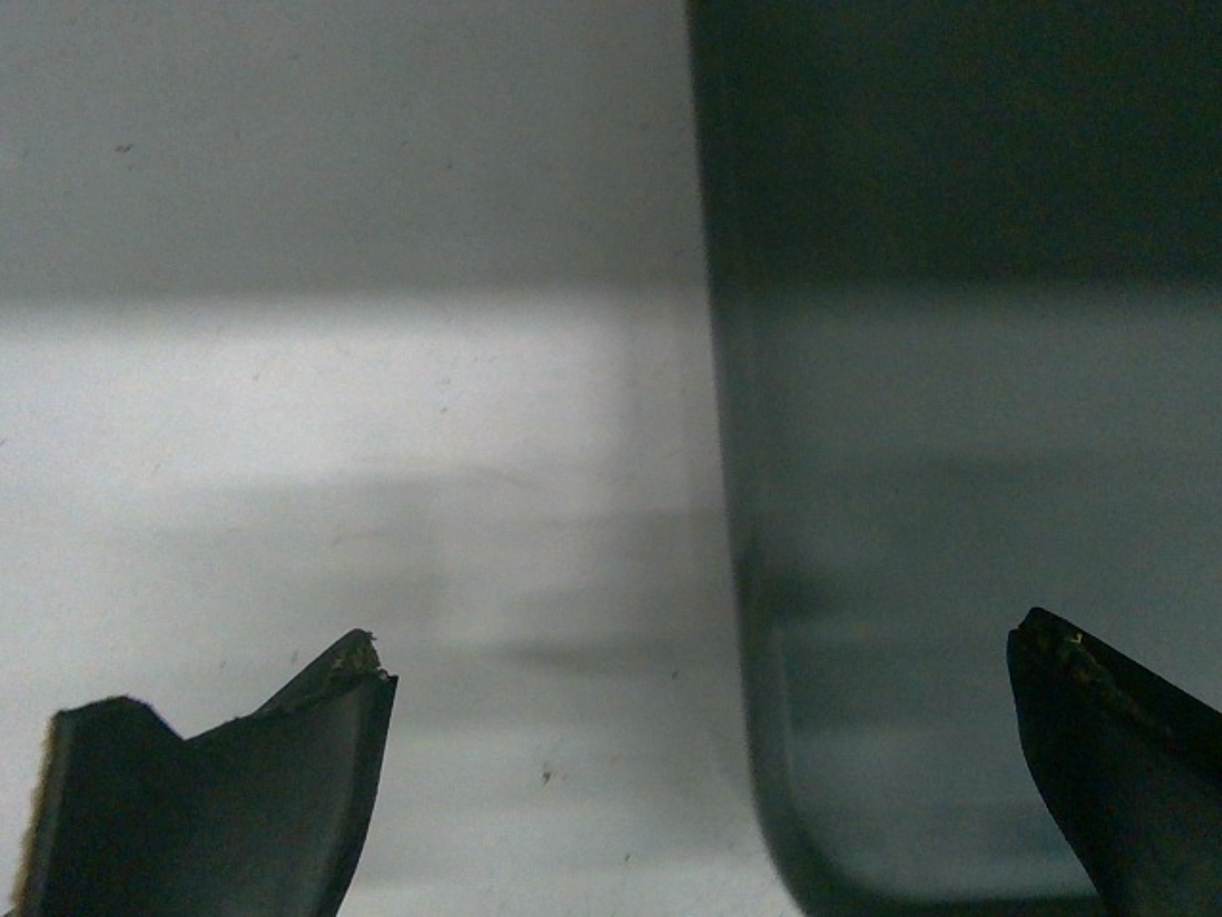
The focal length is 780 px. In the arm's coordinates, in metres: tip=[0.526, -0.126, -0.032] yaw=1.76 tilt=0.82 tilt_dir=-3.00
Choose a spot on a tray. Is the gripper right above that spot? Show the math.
Tray: pixel (745, 575)
Where the gripper would land: (669, 668)
Gap right in the picture ≈ 0.014 m
Gap up in the picture ≈ 0.016 m
Picture right, in the arm's axes = (cos(yaw), sin(yaw)) = (cos(1.76), sin(1.76)) = (-0.188, 0.982)
Picture up, in the arm's axes = (-sin(yaw), cos(yaw)) = (-0.982, -0.188)
Move = gap right × picture right + gap up × picture up = 0.014 × (-0.188, 0.982) + 0.016 × (-0.982, -0.188) = (-0.018, 0.011) m
New position = tip + move = (0.526, -0.126) + (-0.018, 0.011) = (0.508, -0.115) m
Distance to move = √((-0.018)² + 0.011²) = 0.021 m
Lined up (within 0.02 m)? 0.021 ≥ 0.02, so no
